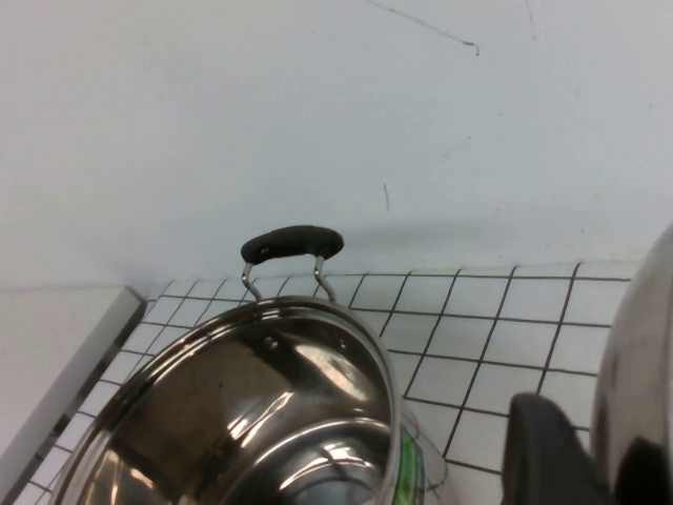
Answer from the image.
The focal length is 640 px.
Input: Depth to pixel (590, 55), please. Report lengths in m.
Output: Estimated at 0.342 m.
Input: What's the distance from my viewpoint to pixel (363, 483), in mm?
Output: 428 mm or so.
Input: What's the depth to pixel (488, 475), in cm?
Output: About 40.3 cm from the camera.
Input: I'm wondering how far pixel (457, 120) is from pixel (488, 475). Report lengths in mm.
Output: approx 227 mm
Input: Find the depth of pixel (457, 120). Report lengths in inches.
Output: 16.4 in.
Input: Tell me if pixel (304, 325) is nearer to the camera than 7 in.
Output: No.
